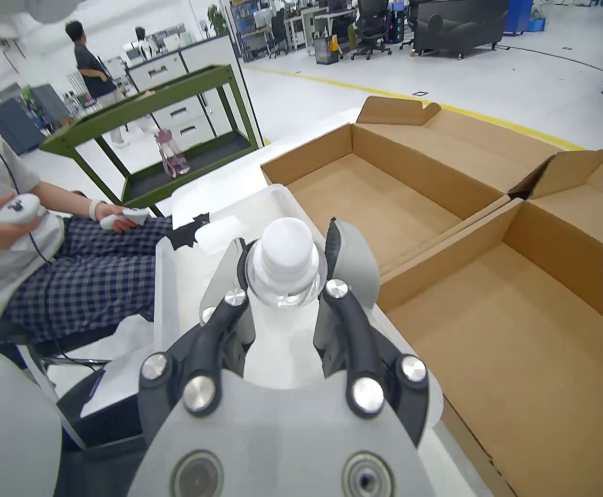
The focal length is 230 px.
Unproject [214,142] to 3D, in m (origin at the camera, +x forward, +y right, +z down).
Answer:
(1.212, -0.429, -0.526)

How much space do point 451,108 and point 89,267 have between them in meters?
2.437

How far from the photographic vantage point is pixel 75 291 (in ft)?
1.613

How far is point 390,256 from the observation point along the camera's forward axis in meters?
0.305

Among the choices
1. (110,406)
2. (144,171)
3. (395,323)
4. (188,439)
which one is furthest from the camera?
(144,171)

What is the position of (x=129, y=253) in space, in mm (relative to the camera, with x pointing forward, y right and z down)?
(636, -472, 44)

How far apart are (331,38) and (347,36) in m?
0.246

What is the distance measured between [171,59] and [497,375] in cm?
206.9

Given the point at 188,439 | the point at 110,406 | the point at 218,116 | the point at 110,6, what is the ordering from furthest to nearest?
the point at 110,6 → the point at 218,116 → the point at 110,406 → the point at 188,439

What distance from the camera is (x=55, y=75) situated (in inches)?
165.52

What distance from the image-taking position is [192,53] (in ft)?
4.722

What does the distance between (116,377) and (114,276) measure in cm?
26.4

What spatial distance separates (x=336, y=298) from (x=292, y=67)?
513.7 centimetres

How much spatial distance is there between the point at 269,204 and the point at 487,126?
1.583 feet

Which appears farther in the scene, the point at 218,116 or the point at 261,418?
the point at 218,116

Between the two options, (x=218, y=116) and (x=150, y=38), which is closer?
(x=218, y=116)

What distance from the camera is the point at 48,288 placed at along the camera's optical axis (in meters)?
0.485

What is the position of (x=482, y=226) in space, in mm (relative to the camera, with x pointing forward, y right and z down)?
(227, 201, -13)

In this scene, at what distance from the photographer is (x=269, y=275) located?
0.095 metres

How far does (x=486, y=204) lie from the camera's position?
26.6 centimetres

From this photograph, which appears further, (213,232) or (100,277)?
(100,277)

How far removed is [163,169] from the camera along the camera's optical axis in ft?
3.800

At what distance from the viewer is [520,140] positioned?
38.0cm
